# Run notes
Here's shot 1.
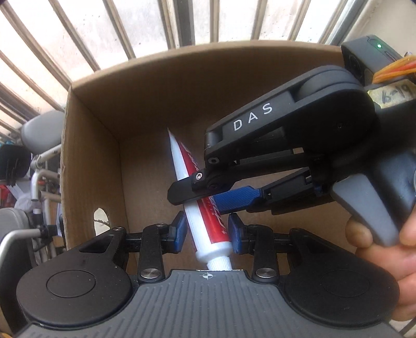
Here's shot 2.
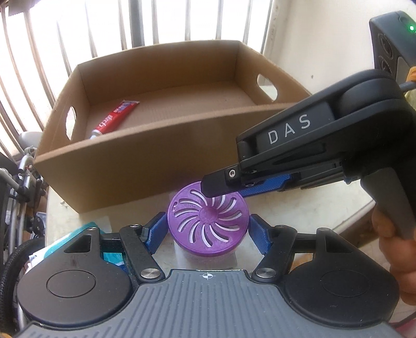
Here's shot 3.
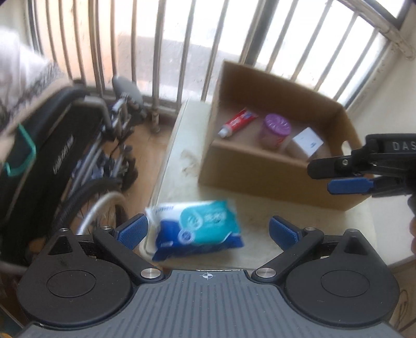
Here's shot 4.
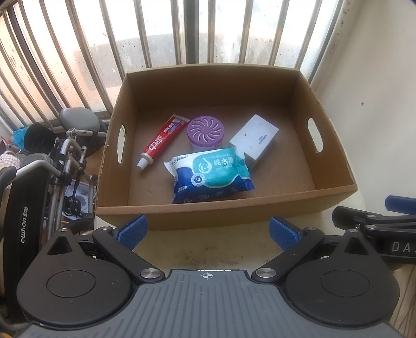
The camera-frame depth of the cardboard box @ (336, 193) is 7.2 inches.
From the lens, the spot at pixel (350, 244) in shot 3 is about 2.9 inches away.
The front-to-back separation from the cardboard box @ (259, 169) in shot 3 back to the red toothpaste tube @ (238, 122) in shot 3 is 5.7 inches.
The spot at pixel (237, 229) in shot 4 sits 11.2 inches from the camera.
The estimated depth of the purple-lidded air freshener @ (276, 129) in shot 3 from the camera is 15.1 inches.
